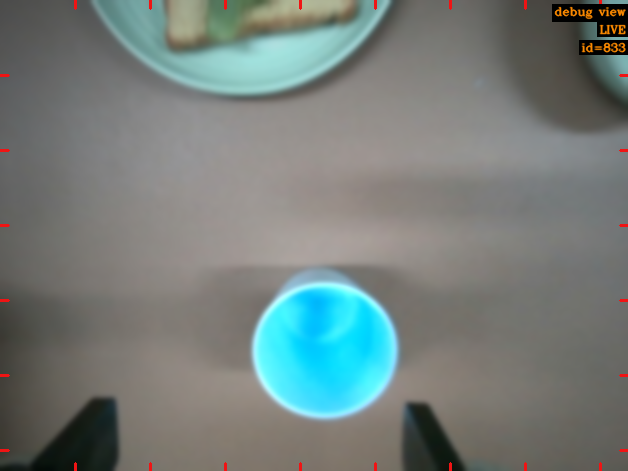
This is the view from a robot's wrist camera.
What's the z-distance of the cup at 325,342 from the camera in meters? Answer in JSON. {"value_m": 0.342}
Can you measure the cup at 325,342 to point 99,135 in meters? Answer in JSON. {"value_m": 0.209}
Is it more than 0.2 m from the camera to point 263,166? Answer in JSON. {"value": true}
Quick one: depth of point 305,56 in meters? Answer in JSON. {"value_m": 0.301}
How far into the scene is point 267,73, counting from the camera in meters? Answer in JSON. {"value_m": 0.301}
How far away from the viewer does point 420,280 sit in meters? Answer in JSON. {"value_m": 0.340}
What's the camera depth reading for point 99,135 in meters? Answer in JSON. {"value_m": 0.316}
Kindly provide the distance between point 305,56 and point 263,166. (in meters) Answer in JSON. {"value_m": 0.074}
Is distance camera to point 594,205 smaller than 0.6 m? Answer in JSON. {"value": true}
